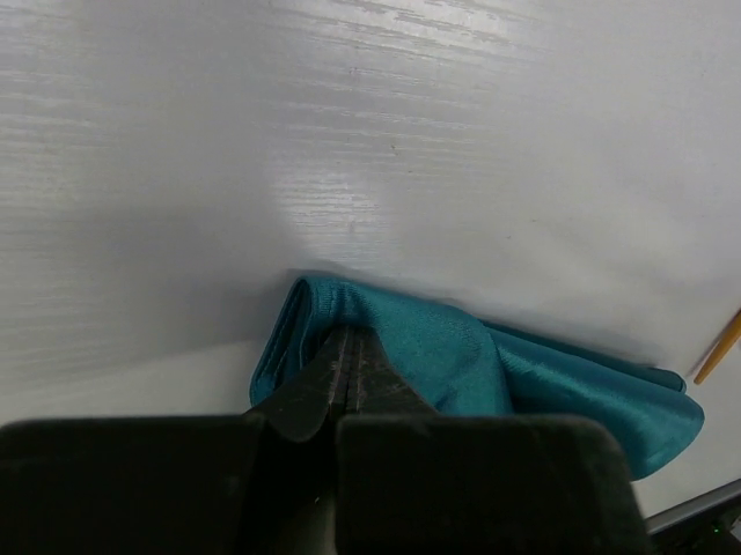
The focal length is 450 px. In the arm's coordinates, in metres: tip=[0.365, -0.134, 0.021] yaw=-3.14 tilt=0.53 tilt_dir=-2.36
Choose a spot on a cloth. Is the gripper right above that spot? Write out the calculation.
Cloth: at (471, 367)
Going straight down, the gripper lands at: (346, 318)
Gap right in the picture ≈ 0.045 m
Gap up in the picture ≈ -0.027 m
Picture right, in the arm's axes = (cos(yaw), sin(yaw)) = (cos(-3.14), sin(-3.14)) = (-1.000, -0.002)
Picture up, in the arm's axes = (-sin(yaw), cos(yaw)) = (0.002, -1.000)
Move = gap right * picture right + gap up * picture up = 0.045 * (-1.000, -0.002) + (-0.027) * (0.002, -1.000) = (-0.045, 0.027) m
Target = tip + move = (0.365, -0.134) + (-0.045, 0.027) = (0.320, -0.107) m
Distance to move = sqrt((-0.045)^2 + 0.027^2) = 0.052 m
Lined up (within 0.02 m)? 0.052 >= 0.02, so no
